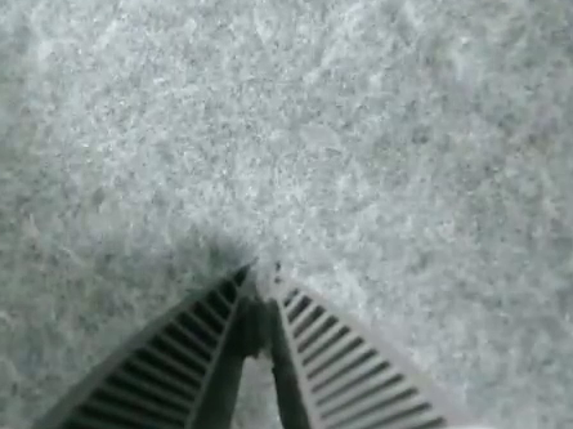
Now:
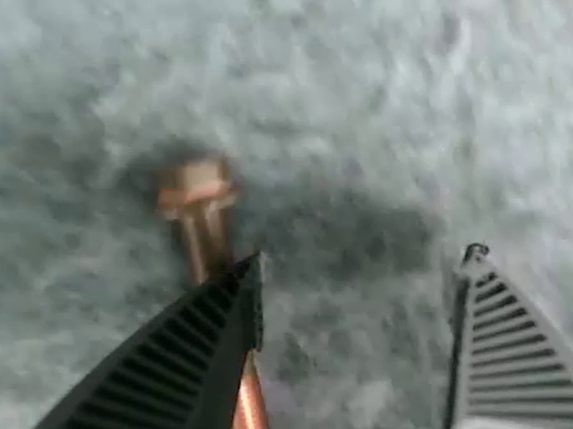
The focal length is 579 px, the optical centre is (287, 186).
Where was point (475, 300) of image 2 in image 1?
on the gripper
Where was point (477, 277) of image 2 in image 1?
on the gripper
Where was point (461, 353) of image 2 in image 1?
on the gripper
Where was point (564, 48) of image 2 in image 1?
out of view
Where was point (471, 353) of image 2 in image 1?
on the gripper
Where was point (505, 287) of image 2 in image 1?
on the gripper
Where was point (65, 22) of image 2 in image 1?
out of view
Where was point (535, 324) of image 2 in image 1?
on the gripper
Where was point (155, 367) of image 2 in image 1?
on the gripper
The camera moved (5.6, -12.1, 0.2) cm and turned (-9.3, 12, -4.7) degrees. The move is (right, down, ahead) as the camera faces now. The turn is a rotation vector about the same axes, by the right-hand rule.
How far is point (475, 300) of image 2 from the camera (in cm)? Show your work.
Same point in image 1: it moves with the camera, so can't triangulate
Depth by eye ~ 10.5 cm
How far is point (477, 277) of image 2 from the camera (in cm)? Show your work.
Same point in image 1: it moves with the camera, so can't triangulate
Depth by eye ~ 11.0 cm
